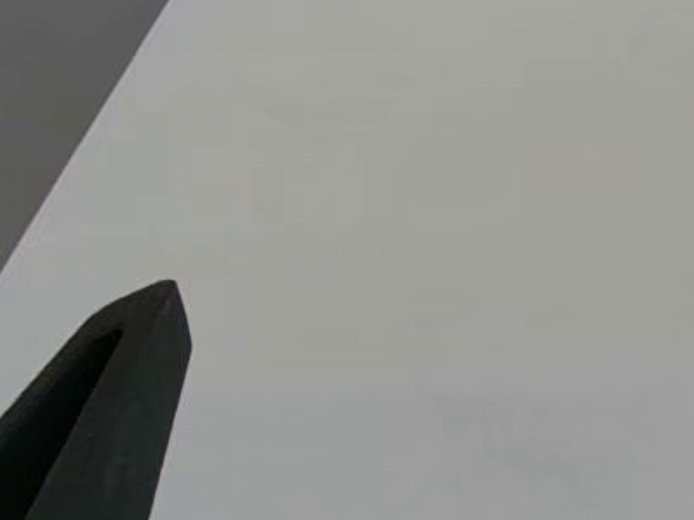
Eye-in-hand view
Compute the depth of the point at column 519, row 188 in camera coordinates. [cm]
49.6 cm
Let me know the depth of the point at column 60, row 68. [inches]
32.4 in
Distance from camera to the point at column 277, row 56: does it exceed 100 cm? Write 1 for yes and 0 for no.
0
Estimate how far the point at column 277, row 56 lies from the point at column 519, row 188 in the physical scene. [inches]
7.5 in
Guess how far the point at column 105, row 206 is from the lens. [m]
0.532 m
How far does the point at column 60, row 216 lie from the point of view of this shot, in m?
0.530 m
